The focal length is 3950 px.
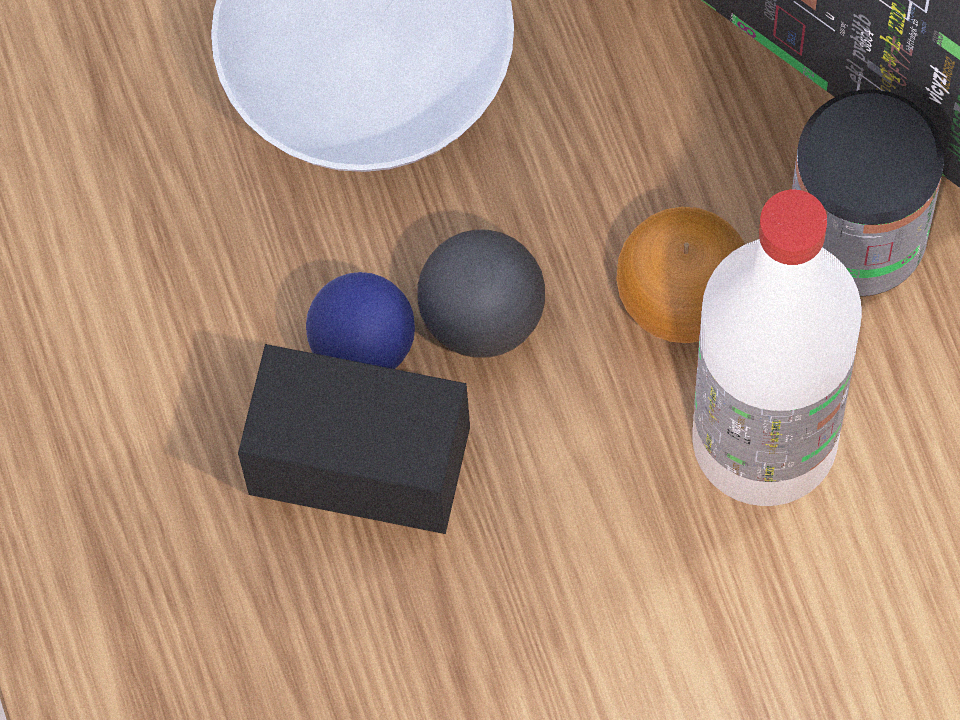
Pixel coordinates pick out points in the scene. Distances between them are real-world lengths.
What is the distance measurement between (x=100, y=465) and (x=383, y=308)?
17.2cm

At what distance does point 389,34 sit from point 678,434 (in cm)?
27.5

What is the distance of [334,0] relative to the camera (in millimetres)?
2141

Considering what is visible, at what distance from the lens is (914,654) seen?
2.01 m

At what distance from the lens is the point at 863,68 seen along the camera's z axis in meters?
2.06

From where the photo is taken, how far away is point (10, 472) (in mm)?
2059

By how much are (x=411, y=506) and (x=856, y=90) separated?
31.0 cm

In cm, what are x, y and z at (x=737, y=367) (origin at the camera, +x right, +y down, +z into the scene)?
(12.2, 0.4, 186.8)

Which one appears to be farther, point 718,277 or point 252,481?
point 252,481

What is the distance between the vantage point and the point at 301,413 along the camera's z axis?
6.535ft

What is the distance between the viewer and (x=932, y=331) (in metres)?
2.07

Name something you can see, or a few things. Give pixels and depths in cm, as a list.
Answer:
- ball (481, 293): 201.7 cm
- bottle (775, 358): 185.4 cm

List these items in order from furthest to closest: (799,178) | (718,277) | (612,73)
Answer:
(612,73) > (799,178) > (718,277)

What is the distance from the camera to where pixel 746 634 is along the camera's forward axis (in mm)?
2019

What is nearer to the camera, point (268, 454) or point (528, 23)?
point (268, 454)

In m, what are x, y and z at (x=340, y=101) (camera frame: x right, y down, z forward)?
(-0.075, -0.139, 2.122)

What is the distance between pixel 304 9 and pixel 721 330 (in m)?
0.39

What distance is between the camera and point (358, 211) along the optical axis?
2104 millimetres
